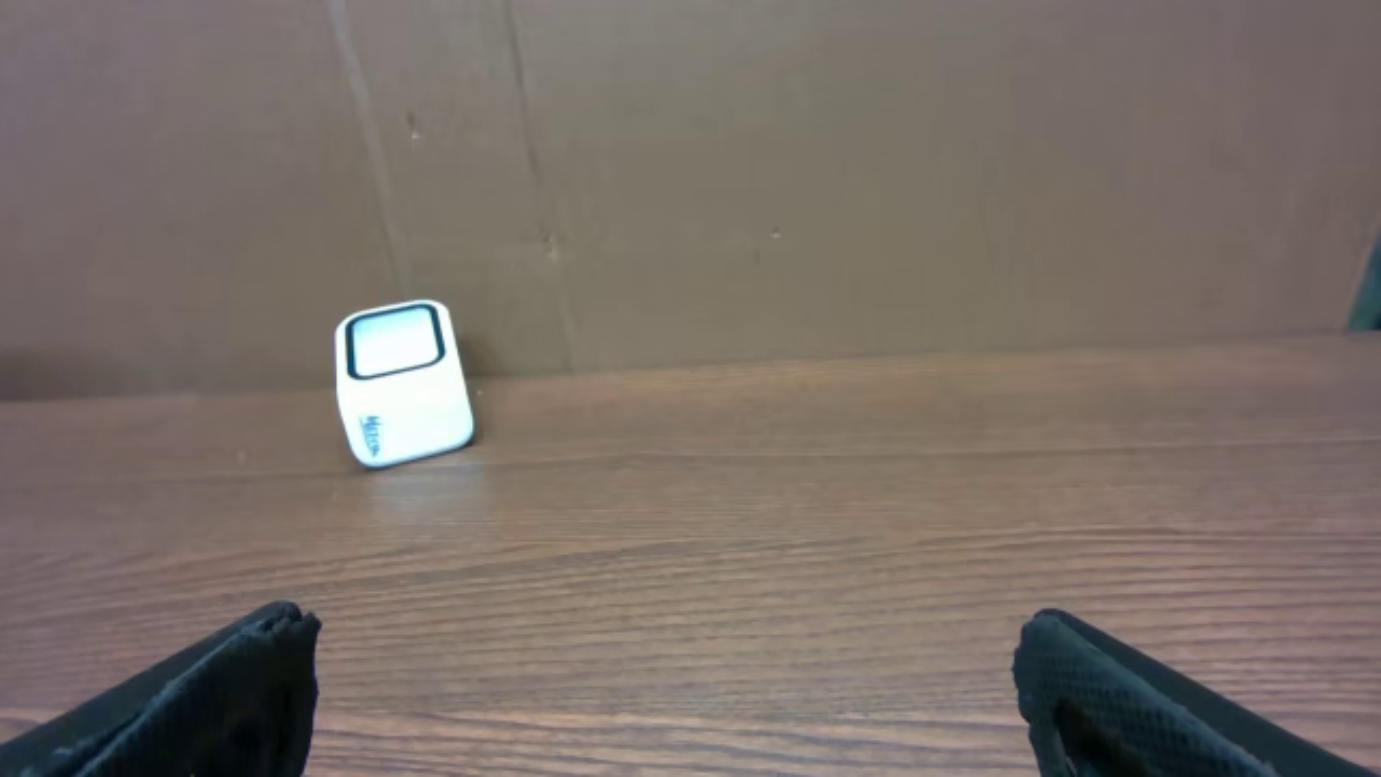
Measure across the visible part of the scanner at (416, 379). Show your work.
True size ≈ 8.9 cm
Endpoints: (338, 398), (462, 368)
Size in pixels = √((462 − 338)² + (398 − 368)²) = 128 px
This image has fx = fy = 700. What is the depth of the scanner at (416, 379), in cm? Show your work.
Distance = focal length × true size / size in pixels = 700 × 8.9 / 128 = 48.7 cm
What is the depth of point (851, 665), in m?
0.318
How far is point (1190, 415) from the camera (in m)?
0.486
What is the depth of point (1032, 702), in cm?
9.1
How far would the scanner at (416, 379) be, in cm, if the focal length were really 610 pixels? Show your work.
Distance = focal length × true size / size in pixels = 610 × 8.9 / 128 = 42.4 cm
